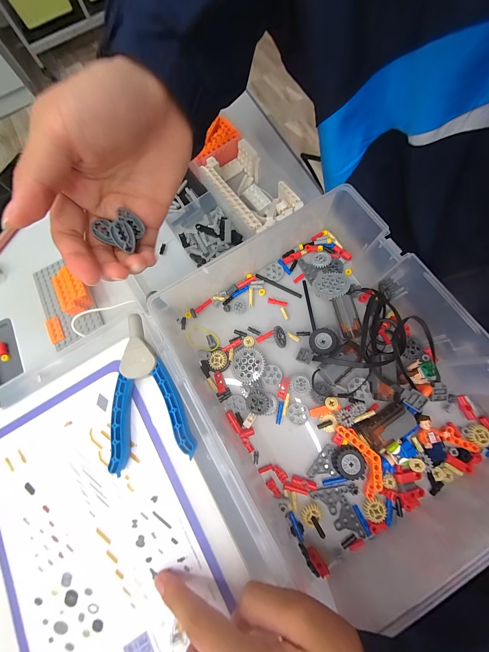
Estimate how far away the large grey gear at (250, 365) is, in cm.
26.1
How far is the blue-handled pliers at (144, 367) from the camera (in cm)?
20.6
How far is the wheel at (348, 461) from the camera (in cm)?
22.9
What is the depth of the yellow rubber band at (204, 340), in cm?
27.5
